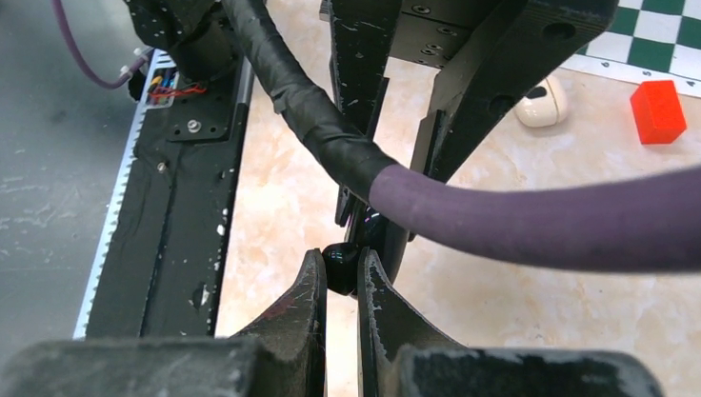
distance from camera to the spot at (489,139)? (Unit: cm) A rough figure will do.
I'd say 38cm.

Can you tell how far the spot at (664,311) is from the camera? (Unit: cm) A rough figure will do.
Approximately 30cm.

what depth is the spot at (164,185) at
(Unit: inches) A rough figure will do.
It's 16in away.

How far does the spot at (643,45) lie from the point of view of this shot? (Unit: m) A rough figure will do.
About 0.40m.

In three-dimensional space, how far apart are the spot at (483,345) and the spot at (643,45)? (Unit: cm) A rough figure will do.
Roughly 33cm in a straight line.

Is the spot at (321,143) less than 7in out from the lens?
Yes

